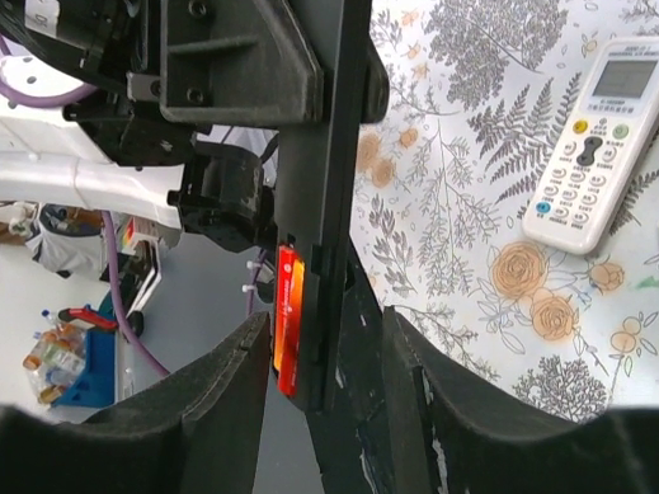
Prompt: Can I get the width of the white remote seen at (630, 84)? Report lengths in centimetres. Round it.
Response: 5

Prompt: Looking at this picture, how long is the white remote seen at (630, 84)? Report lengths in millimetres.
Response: 130

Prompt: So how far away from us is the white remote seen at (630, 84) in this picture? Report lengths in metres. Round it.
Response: 0.28

